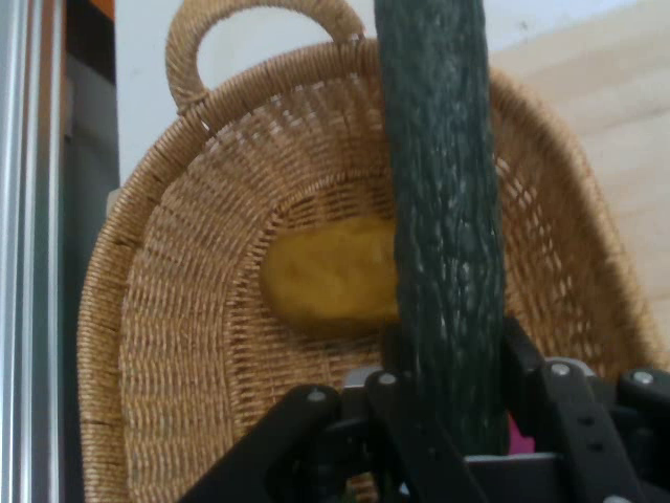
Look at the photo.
What's the 3D distance point (481, 16) to point (424, 476)? No need to be exact.
=> 13 cm
What's the 3D distance point (618, 62) to point (37, 27)? No need to be exact.
=> 58 cm
What's the 3D distance point (144, 380) to point (121, 28)? No need to be exact.
=> 28 cm
